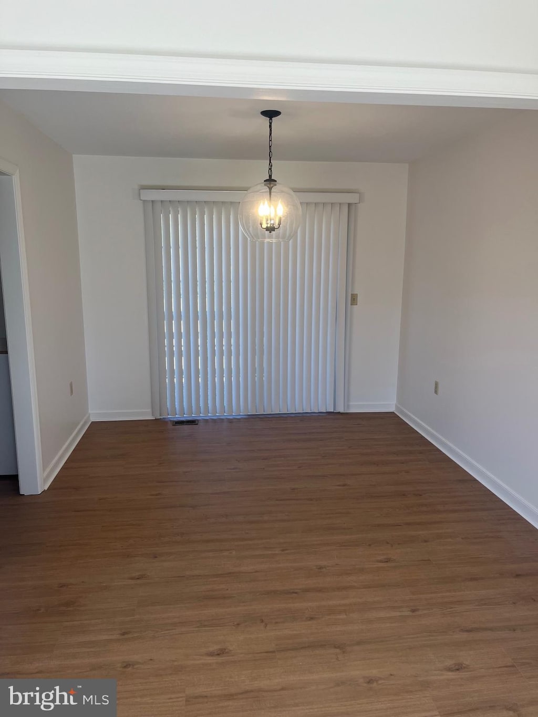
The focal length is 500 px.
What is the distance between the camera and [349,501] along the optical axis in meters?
3.27

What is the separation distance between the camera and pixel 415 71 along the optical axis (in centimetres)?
157

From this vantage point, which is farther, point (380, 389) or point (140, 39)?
point (380, 389)

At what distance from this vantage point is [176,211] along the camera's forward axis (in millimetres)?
4543

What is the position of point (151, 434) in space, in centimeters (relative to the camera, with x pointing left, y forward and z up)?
(105, 448, -68)

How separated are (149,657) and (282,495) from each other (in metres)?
1.51

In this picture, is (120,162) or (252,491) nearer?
(252,491)

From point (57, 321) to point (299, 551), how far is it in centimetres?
248

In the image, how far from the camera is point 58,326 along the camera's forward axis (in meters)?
3.83

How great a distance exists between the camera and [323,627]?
2.15 meters

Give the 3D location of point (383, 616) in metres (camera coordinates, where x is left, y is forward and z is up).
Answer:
(-0.51, 2.22, -1.15)

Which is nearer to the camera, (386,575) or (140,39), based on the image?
(140,39)

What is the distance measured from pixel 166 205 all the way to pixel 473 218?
2608 mm

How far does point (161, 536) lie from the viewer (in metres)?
2.85

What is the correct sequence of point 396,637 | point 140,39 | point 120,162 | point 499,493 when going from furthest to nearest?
point 120,162
point 499,493
point 396,637
point 140,39

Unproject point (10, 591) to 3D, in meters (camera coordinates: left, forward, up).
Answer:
(1.23, 2.37, -1.11)

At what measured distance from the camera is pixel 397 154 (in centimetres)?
424

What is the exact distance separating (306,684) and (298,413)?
10.7 ft

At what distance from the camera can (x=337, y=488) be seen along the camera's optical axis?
345 cm

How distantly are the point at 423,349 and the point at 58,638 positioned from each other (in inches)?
138

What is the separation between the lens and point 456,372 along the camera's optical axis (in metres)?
3.84

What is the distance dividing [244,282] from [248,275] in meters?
0.08

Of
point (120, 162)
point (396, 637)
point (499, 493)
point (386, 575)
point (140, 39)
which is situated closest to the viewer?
point (140, 39)
